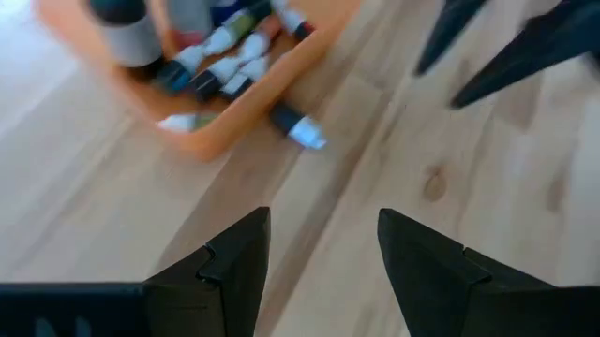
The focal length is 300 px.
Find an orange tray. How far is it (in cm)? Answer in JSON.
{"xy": [66, 15], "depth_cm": 17.6}
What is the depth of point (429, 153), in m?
0.262
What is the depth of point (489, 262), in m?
0.068
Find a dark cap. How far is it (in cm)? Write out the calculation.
Pixel: (207, 84)
Edges: (195, 93), (217, 77)
Apparent size = sqrt((217 - 195)^2 + (93 - 77)^2) = 27 px
Physical size ≈ 2.0 cm
Distance = focal length * physical size / apparent size = 300 * 2.0 / 27 = 22.2 cm
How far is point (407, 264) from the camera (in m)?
0.085
